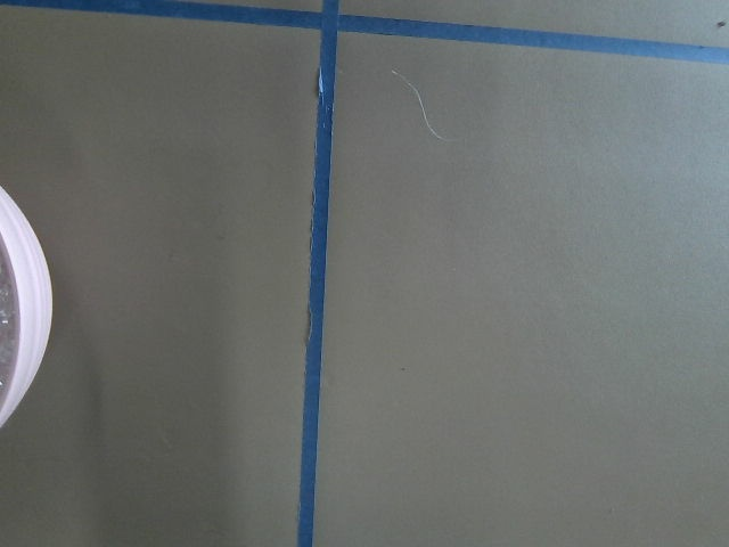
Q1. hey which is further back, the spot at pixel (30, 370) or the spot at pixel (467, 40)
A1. spot at pixel (467, 40)

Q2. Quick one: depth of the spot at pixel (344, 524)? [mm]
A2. 355

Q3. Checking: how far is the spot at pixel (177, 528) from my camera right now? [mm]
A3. 346

